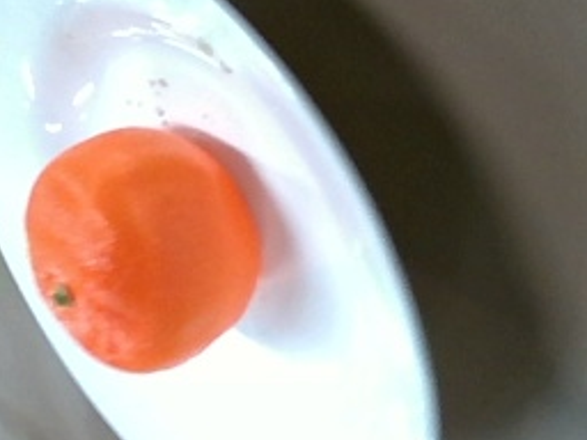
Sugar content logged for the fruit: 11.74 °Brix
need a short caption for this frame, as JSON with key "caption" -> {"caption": "An orange citrus fruit on a glossy white plate"}
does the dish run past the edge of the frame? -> yes, it's cut off
Need depth of the spot at (200, 170) from the camera. -> 9.8 inches.
Estimate how far the orange at (143, 250) lies from the spot at (372, 399) in the physical scene. -> 2.8 inches.
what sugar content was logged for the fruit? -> 11.74 °Brix
distance from camera to the orange at (143, 250)? -> 9.2 inches.
What is the depth value of the spot at (150, 122)? -> 11.2 inches.
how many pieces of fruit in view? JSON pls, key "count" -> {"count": 1}
